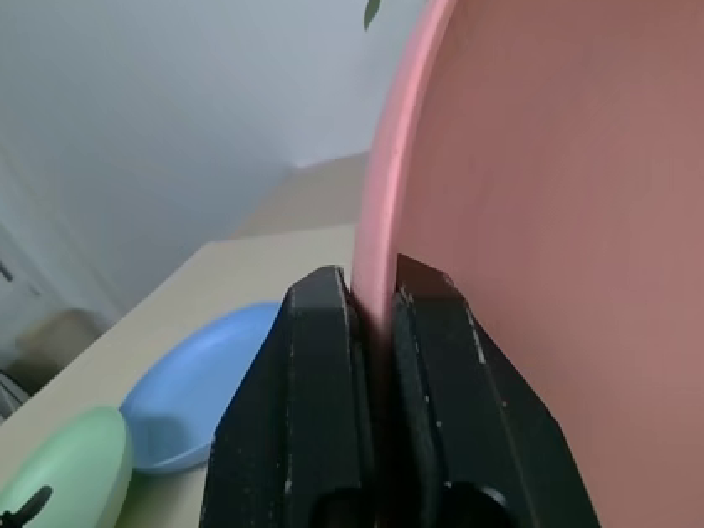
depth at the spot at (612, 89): 5.8 inches
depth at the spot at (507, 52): 4.7 inches
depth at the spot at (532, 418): 2.6 inches
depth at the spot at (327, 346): 2.8 inches
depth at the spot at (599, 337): 5.7 inches
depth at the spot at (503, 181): 4.9 inches
